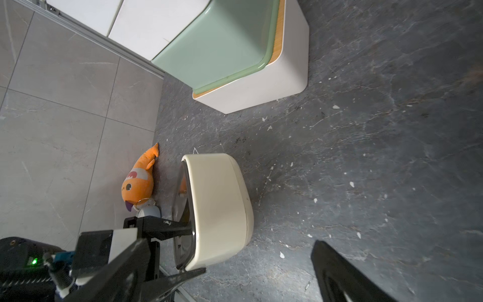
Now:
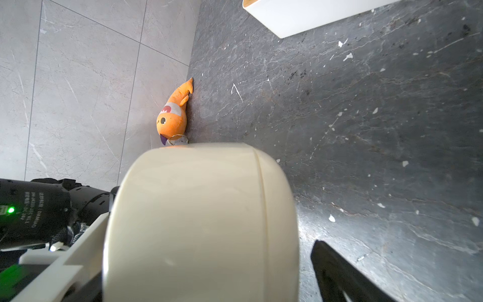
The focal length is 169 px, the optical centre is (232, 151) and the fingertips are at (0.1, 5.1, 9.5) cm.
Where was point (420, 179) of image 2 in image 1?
[325, 210]
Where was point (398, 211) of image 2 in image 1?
[320, 237]
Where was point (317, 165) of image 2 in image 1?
[264, 210]
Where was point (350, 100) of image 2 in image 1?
[276, 157]
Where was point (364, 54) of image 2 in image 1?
[278, 126]
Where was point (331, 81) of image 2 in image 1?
[263, 144]
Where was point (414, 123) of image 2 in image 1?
[313, 171]
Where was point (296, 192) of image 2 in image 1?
[253, 237]
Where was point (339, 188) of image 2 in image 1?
[282, 227]
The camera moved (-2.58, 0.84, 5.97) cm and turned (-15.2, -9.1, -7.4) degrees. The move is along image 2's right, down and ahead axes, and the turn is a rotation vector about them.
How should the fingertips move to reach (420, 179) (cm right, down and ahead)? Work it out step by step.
Same point in image 1: (325, 210)
Lens distortion: small
Corrected for the turn = (325, 210) rotated by (15.2, 9.1, 7.4) degrees = (349, 180)
Disparity in x = 349 - 420 = -71 px
Pixels from centre = 349 - 232 = 117 px
Depth = (focal length × move right - pixels from centre × move ahead) / disparity = (169 × (-2.58) - 117 × 5.97) / (-71) = (-436.02 - 698.49) / (-71) = -1134.51 / (-71) = 16.0 cm
Right of the camera ≈ 17.8 cm
Down from the camera ≈ 2.4 cm
From the fingertips = (right, down, depth) - fingertips = (17.8, 2.4, 16.0) - (0.1, 5.1, 9.5) = (17.7, -2.7, 6.5) cm
Between the fingers? no
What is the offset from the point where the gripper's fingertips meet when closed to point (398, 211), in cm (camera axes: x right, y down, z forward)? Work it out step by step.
Same point in image 1: (320, 237)
Lens distortion: small
Corrected for the turn = (320, 237) rotated by (15.2, 9.1, 7.4) degrees = (336, 203)
Disparity in x = 336 - 398 = -62 px
Pixels from centre = 336 - 232 = 104 px
Depth = (focal length × move right - pixels from centre × move ahead) / disparity = (169 × (-2.58) - 104 × 5.97) / (-62) = (-436.02 - 620.88) / (-62) = -1056.9 / (-62) = 17.0 cm
Right of the camera ≈ 16.7 cm
Down from the camera ≈ 5.6 cm
From the fingertips = (right, down, depth) - fingertips = (16.7, 5.6, 17.0) - (0.1, 5.1, 9.5) = (16.6, 0.5, 7.5) cm
Between the fingers? no
